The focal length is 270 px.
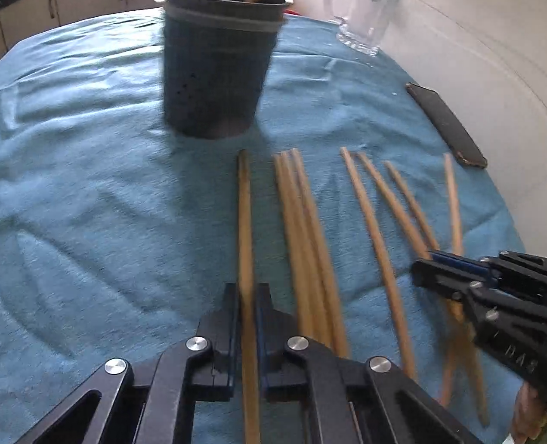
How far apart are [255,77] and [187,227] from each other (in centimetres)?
10.2

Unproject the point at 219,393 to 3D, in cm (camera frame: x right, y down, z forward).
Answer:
(-1.5, 5.1, 6.6)

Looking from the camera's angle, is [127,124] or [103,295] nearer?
[103,295]

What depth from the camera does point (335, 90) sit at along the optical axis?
0.852 ft

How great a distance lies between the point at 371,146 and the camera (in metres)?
0.221

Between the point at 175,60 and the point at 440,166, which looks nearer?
the point at 175,60

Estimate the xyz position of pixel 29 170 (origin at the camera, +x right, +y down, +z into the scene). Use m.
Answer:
(-0.172, -0.038, 0.126)

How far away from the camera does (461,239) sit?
0.647 feet

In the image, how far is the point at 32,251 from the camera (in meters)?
0.104

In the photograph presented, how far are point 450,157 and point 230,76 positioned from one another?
279mm

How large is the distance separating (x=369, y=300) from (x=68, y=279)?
17.0 cm

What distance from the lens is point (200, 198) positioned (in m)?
0.151

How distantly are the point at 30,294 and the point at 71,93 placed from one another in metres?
0.188

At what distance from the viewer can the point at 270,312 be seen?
0.097m

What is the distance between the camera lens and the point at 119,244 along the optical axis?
0.407 feet

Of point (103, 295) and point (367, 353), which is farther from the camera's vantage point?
point (367, 353)

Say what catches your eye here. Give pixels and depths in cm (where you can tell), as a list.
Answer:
- blue cloth (55, 194): 12.5 cm
- glass mug (365, 13)
- dark utensil holder (218, 61): 12.5 cm

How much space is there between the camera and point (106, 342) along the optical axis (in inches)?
3.86
